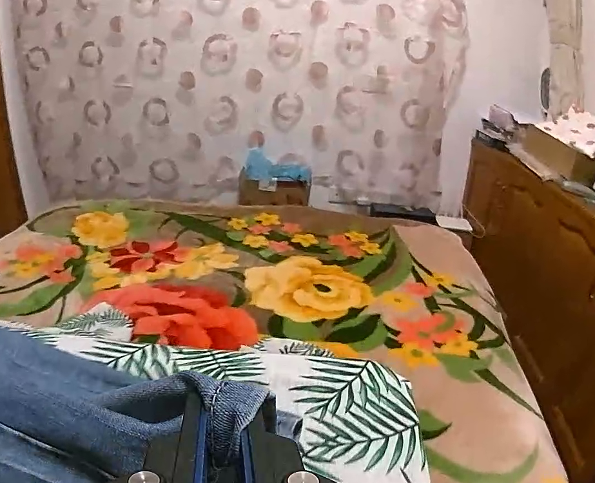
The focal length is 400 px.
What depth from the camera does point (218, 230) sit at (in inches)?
42.50

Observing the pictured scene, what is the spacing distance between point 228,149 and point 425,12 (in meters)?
1.262

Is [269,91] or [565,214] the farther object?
[269,91]

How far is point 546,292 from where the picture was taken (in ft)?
4.348

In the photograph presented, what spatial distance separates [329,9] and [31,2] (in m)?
1.534

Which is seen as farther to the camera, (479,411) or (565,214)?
(565,214)

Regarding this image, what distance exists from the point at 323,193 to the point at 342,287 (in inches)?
52.79

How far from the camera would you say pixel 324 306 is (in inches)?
31.53

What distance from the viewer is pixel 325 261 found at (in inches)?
38.43

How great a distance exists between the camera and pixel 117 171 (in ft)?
6.876

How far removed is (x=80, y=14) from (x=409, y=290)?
6.630 feet

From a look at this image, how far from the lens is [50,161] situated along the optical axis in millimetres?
2049

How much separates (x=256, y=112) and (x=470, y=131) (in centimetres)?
112.5

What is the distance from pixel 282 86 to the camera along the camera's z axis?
6.487 feet

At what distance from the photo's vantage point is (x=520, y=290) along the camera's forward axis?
150.3 cm

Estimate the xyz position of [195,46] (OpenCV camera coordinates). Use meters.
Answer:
(-0.453, -0.987, 1.861)

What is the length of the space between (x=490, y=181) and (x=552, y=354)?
0.875m

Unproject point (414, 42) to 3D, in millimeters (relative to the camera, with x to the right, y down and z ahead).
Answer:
(623, -1009, 1875)

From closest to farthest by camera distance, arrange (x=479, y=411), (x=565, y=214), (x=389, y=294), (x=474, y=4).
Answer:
(x=479, y=411) → (x=389, y=294) → (x=565, y=214) → (x=474, y=4)

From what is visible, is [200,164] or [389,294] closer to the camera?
[389,294]

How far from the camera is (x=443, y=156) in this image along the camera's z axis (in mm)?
2111

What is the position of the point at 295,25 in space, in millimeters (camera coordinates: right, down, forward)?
(37, -1063, 1848)

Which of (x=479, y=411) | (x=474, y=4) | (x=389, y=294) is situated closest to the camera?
(x=479, y=411)
